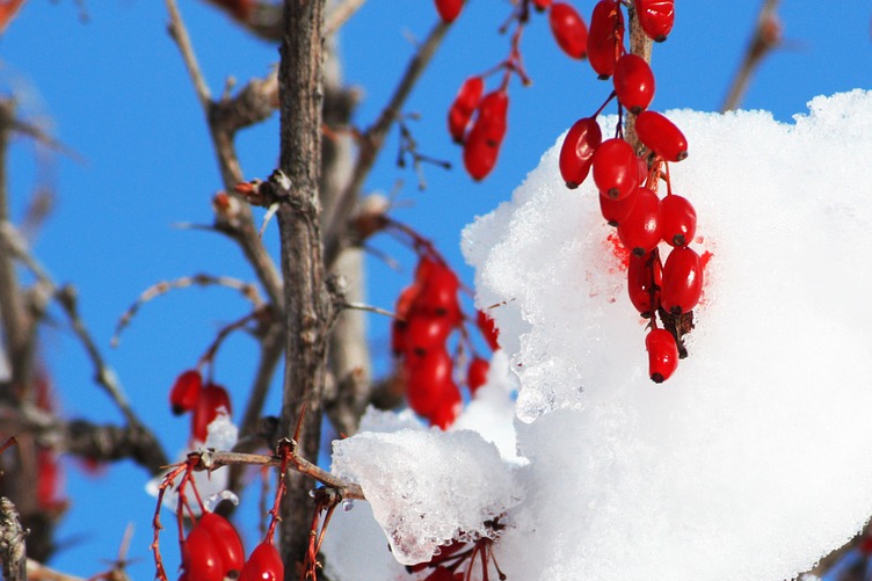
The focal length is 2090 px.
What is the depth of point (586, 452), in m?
0.255
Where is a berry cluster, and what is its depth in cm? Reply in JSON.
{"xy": [431, 338], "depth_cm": 33.7}
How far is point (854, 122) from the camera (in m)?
0.262
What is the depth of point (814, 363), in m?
0.251
